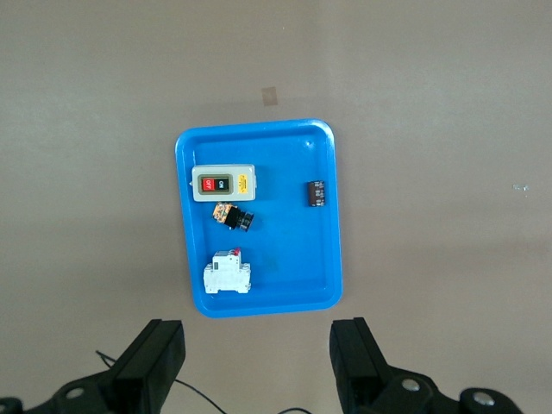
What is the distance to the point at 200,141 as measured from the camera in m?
0.571

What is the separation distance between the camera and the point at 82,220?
1.951 feet

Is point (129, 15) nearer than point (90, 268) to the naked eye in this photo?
Yes

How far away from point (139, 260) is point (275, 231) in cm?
25.5

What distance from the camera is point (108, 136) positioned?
573 mm

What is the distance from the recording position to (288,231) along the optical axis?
1.986 feet

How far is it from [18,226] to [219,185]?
0.382 metres

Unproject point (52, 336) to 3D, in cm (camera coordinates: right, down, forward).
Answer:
(-43.0, 23.9, 62.8)

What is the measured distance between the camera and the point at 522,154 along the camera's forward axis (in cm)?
59.1

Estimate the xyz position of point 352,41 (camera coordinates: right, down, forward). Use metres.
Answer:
(0.123, -0.283, 0.556)

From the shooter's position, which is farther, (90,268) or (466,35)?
(90,268)

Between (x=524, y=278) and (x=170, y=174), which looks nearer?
(x=170, y=174)

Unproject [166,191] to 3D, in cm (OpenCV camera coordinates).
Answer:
(-19.9, -3.5, 59.0)

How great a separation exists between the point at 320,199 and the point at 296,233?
0.079 meters

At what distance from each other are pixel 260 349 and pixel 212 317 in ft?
0.363

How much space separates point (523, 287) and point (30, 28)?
3.226ft

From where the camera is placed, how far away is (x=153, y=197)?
1.939 feet

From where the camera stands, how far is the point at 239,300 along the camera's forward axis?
61.1 centimetres

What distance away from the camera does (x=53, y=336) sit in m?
0.628

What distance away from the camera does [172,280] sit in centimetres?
61.5

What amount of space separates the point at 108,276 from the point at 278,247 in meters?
0.318
